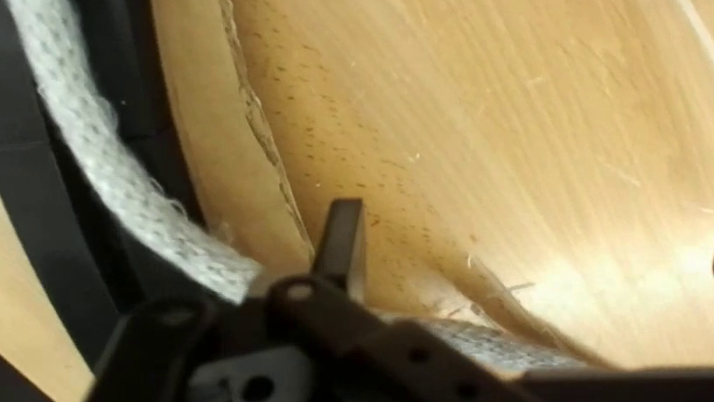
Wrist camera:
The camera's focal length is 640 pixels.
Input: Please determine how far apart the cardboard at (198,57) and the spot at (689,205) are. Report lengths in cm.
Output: 23.0
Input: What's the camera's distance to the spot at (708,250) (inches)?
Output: 11.8
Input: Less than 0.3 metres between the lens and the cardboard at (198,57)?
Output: Yes.
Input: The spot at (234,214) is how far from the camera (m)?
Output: 0.258
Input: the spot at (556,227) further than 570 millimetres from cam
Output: No.
